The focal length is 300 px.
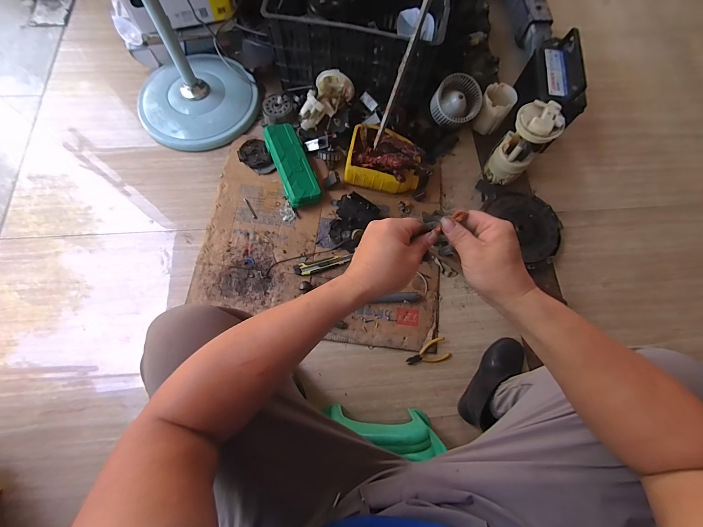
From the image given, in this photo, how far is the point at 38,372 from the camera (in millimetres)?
807

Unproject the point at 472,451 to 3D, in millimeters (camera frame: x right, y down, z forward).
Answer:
(173, 267, 434)

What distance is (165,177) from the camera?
0.970m

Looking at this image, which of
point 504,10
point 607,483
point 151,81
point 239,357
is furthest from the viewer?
point 504,10

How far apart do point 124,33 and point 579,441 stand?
153.9cm

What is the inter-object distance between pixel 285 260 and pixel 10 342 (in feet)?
2.525

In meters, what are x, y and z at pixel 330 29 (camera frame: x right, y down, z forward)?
(-0.058, -0.649, 0.844)

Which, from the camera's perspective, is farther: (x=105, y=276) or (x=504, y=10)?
(x=504, y=10)

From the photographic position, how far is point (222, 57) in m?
1.033

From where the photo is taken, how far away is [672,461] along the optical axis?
0.890 feet

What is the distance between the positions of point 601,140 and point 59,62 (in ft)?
6.510

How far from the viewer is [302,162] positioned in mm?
934

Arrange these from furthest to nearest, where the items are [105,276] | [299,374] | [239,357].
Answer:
[105,276] → [299,374] → [239,357]

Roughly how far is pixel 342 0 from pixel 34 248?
1251 millimetres

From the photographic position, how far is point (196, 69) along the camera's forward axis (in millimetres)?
1062

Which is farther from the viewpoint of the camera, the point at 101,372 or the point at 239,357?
the point at 101,372

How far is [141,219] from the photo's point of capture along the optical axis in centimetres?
92.5

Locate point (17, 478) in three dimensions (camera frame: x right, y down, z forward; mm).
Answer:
(-807, 518, 736)

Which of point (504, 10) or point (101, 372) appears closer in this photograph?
point (101, 372)

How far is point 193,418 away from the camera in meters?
0.265

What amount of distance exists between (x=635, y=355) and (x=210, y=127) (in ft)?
3.822

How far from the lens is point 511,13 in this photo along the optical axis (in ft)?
4.023

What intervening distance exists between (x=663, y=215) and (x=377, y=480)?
1166 mm
